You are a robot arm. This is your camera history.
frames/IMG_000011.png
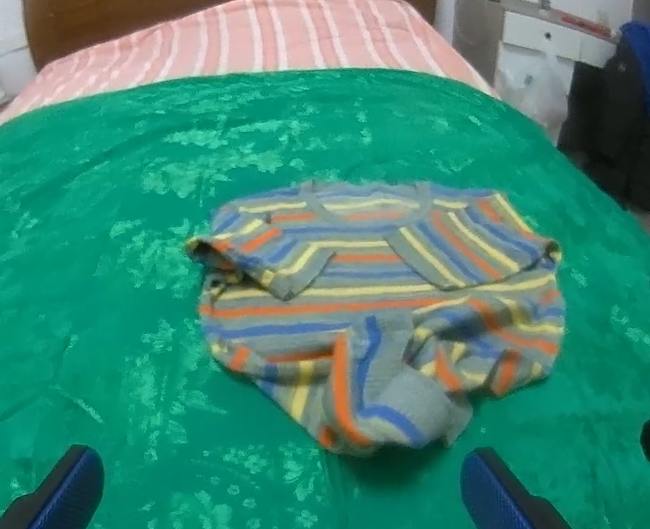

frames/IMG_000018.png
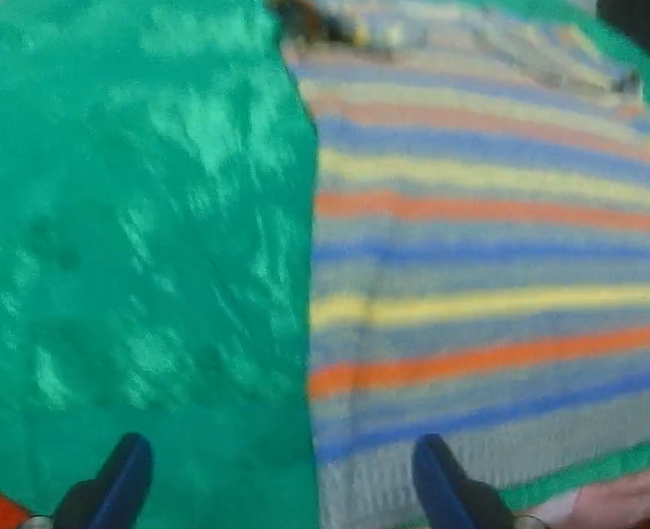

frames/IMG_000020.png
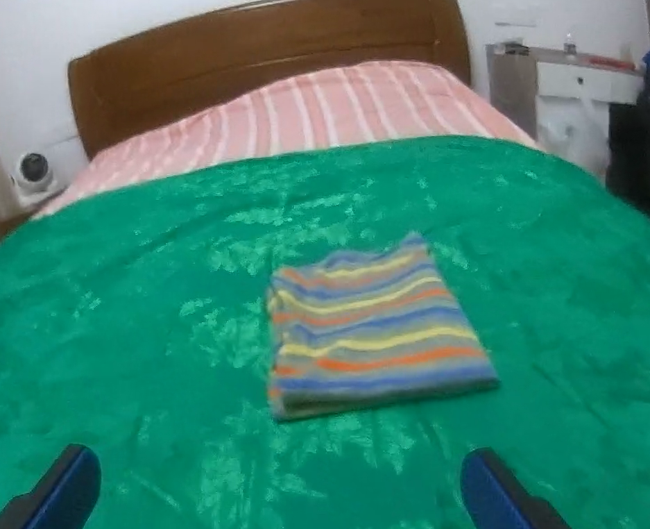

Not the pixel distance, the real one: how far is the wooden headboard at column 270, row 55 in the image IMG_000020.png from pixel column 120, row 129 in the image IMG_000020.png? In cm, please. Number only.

76.7

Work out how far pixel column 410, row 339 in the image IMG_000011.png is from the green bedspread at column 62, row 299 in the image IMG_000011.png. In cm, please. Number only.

34.7

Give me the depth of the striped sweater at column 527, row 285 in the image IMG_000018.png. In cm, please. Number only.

19.1

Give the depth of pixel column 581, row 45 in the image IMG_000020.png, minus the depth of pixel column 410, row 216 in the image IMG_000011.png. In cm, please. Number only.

106.9

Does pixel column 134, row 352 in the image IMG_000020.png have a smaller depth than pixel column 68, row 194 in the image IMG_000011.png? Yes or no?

Yes

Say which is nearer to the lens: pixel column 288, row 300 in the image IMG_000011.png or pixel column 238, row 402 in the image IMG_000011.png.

pixel column 238, row 402 in the image IMG_000011.png

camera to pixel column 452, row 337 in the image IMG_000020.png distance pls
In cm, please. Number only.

35.3

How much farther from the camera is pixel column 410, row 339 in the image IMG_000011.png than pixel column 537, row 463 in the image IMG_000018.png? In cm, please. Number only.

17.6

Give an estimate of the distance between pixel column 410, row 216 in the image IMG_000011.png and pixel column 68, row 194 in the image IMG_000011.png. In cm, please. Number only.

49.4

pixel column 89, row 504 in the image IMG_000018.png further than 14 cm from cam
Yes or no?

No

